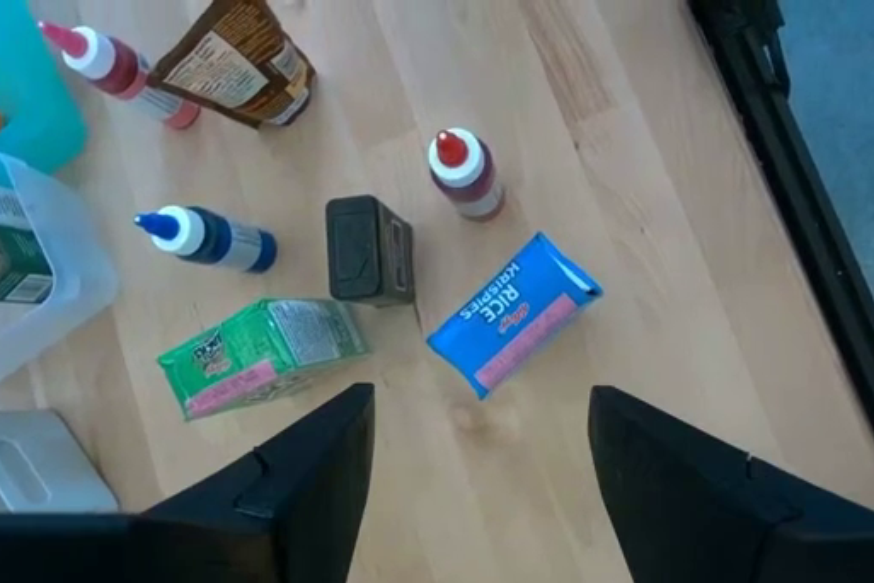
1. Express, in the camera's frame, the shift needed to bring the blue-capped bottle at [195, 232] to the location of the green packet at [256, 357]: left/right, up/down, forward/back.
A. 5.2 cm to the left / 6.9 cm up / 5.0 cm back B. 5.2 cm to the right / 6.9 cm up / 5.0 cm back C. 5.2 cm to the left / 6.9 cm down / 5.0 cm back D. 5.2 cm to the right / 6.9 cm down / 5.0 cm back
D
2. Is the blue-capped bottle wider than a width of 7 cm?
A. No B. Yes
A
